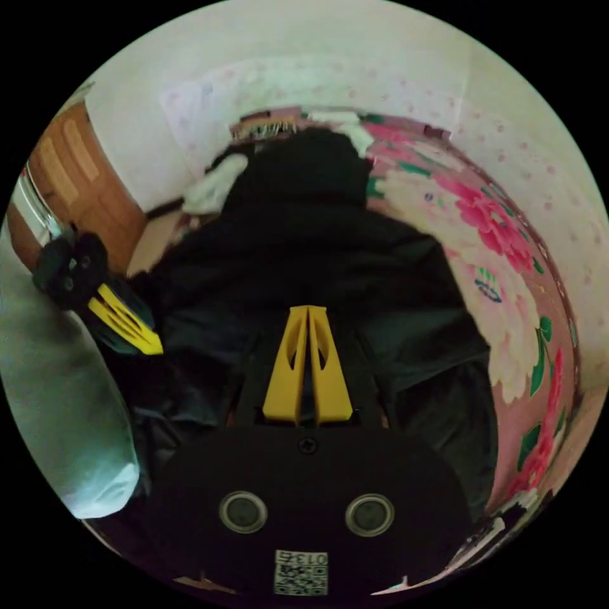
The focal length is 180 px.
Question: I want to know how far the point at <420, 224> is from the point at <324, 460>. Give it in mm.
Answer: About 495mm apart.

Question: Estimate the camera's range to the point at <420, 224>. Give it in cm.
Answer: The point at <420, 224> sits about 36.1cm away.

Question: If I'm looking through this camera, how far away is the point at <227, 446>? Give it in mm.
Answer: That's 43mm.

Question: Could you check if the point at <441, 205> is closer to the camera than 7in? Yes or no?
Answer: No

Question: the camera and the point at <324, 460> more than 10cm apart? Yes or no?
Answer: No

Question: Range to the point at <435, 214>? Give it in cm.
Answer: 38.7cm.

